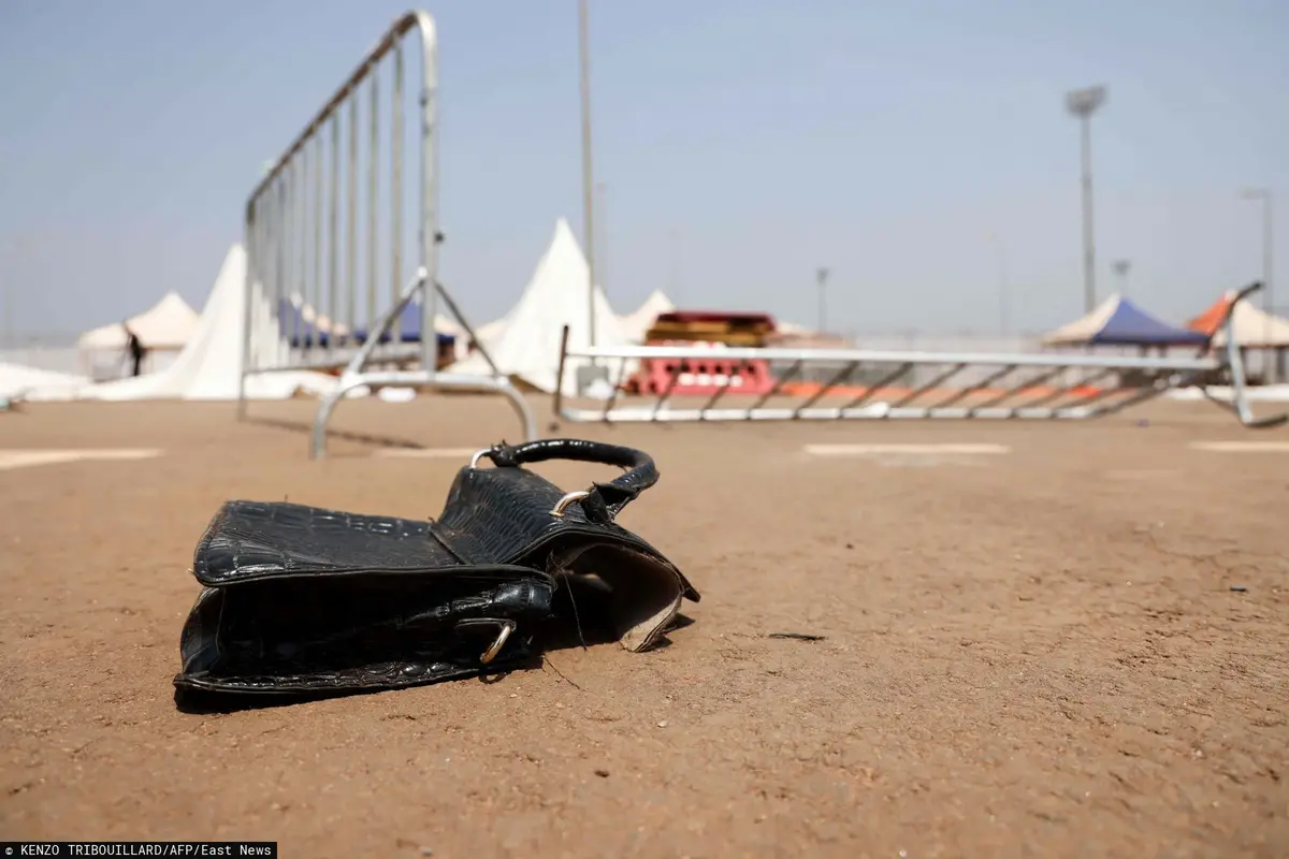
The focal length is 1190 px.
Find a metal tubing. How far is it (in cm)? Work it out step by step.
Pixel: (888, 357)
Opposite edges: (568, 352), (1218, 362)
Apparent size = √((1218 - 568)² + (362 - 352)²) = 650 px
Real size ≈ 200.0 cm
Distance from the camera = focal length · real size / apparent size = 1190 · 200.0 / 650 = 366.2 cm
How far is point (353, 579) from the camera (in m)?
1.522
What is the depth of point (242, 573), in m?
1.487
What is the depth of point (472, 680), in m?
1.556
